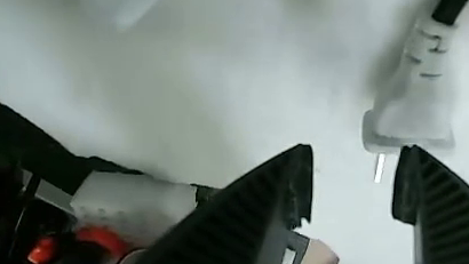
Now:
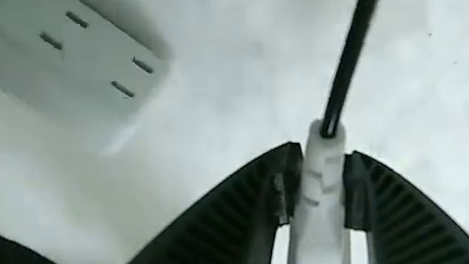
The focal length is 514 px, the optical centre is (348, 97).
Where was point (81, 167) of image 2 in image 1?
[90, 32]
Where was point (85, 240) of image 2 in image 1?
[90, 120]
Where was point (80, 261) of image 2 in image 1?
[83, 142]
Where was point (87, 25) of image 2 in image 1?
out of view
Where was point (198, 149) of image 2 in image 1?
[245, 35]
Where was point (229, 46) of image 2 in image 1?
out of view
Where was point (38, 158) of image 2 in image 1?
[35, 11]
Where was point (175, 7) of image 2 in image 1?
out of view
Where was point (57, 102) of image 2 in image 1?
out of view
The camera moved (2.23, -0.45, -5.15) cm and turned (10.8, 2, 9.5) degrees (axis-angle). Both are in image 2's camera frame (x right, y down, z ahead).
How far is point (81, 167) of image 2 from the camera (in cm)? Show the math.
Same point in image 1: (90, 32)
Lens distortion: small
Corrected for the turn = (90, 32) rotated by (-10.8, -2, -9.5) degrees = (67, 174)
Shift in x = 67 - 81 = -14 px
Pixels from centre = 67 - 348 = -281 px
Depth = (focal length · move right - pixels from centre · move ahead) / shift = (514 · 2.23 - (-281) · (-5.15)) / (-14) = (1146.22 - 1447.15) / (-14) = -300.93 / (-14) = 21.5 cm
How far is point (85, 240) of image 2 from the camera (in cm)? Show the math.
Same point in image 1: (90, 120)
Lens distortion: small
Corrected for the turn = (90, 120) rotated by (-10.8, -2, -9.5) degrees = (74, 267)
Shift in y = 267 - 240 = 27 px
Pixels from centre = 267 - 97 = 170 px
Depth = (focal length · move down - pixels from centre · move ahead) / shift = (514 · (-0.45) - 170 · (-5.15)) / 27 = (-231.3 - (-875.5)) / 27 = 644.2 / 27 = 23.9 cm
